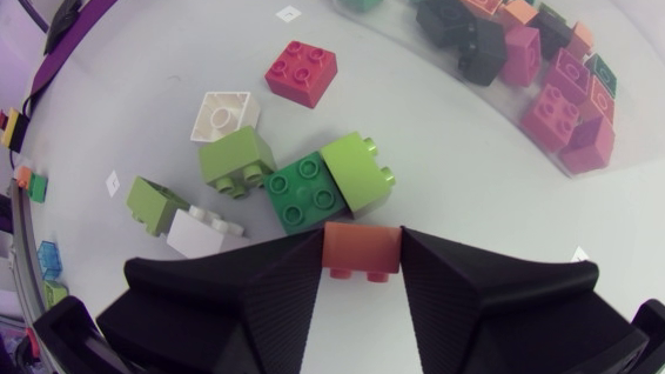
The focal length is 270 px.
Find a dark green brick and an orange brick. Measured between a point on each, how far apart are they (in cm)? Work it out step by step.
Dark green brick: pixel (304, 193), depth ~ 12.2 cm
Orange brick: pixel (361, 248), depth ~ 9.9 cm
Gap in the image plane ~ 3.3 cm
Depth gap = 12.2 - 9.9 = 2.3 cm
Straight-line distance = sqrt(gap in the image plane**2 + depth gap**2) = sqrt(3.3**2 + 2.3**2) = 4.0 cm
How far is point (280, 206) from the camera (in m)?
0.12
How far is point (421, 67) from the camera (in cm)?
16.7
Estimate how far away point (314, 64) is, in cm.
14.5
